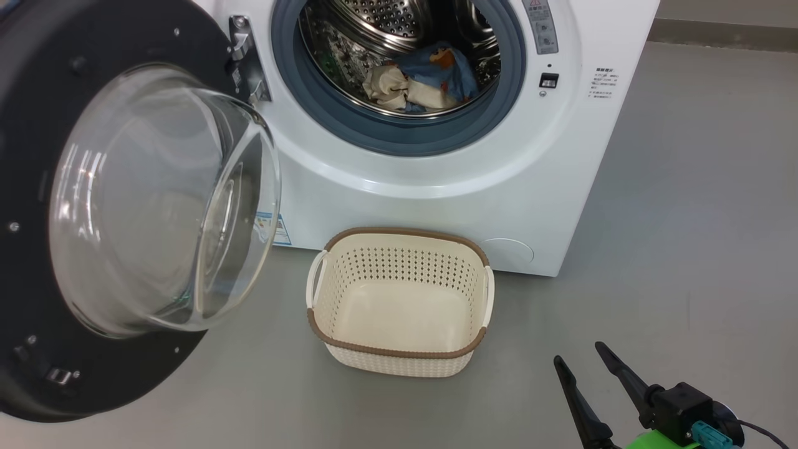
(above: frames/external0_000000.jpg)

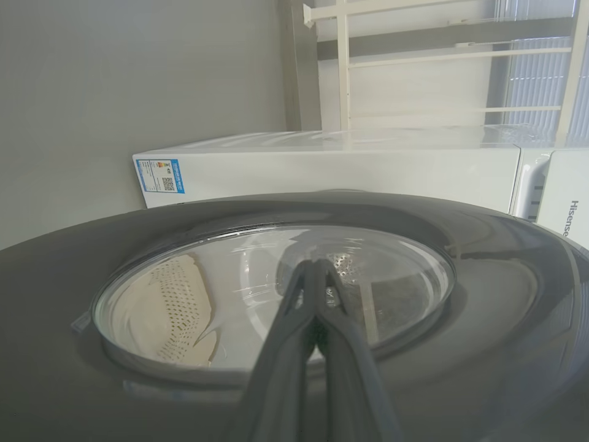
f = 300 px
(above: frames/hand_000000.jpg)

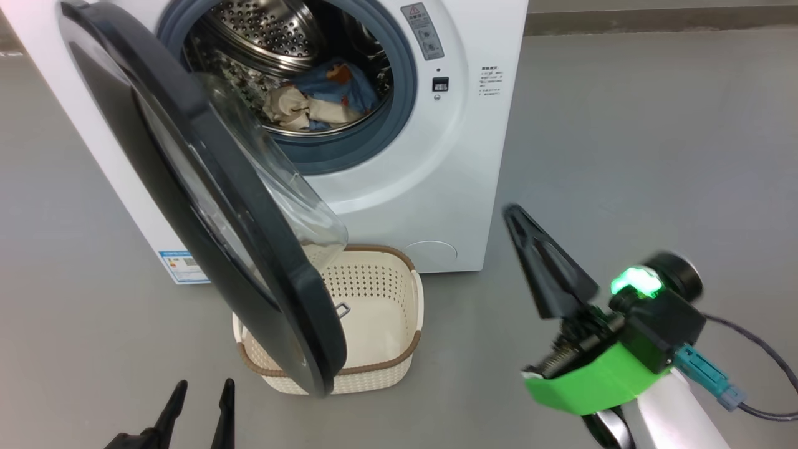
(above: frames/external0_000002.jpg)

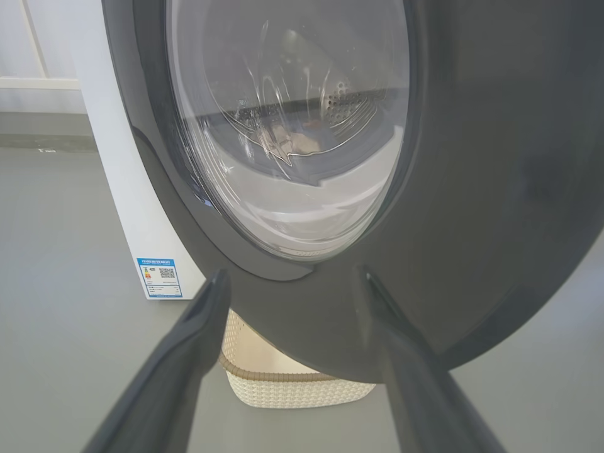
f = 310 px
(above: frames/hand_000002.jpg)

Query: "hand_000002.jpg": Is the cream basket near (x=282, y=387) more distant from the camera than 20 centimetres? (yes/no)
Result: yes
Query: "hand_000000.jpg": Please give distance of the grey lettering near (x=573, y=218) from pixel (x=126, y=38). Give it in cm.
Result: I'd say 78.1 centimetres.
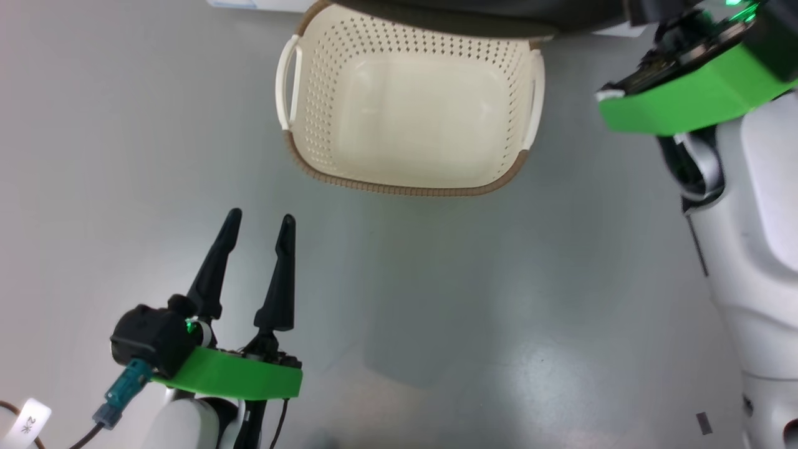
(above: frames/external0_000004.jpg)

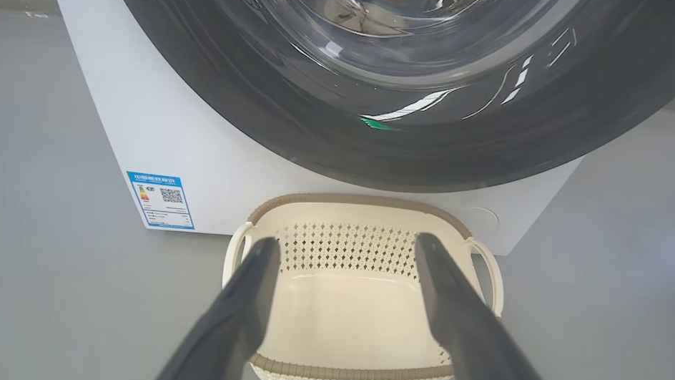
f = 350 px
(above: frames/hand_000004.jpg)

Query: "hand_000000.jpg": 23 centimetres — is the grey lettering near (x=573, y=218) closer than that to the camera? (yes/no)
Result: no
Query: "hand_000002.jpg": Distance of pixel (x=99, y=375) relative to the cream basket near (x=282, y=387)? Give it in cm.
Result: 31.9 centimetres or so.
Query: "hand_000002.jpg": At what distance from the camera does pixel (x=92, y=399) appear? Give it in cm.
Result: Pixel (x=92, y=399) sits about 46.3 centimetres away.
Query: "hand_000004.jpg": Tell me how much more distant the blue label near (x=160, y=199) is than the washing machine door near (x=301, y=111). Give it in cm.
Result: Estimated 13.1 centimetres.
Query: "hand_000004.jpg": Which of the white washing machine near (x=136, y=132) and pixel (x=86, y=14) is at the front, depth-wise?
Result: Pretty sure it's pixel (x=86, y=14).
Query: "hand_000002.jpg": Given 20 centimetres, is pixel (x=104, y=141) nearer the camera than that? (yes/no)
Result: no
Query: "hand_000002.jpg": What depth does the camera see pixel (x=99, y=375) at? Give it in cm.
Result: Depth: 49.3 centimetres.
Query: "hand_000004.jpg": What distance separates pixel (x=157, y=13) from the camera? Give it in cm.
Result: Estimated at 27.7 centimetres.
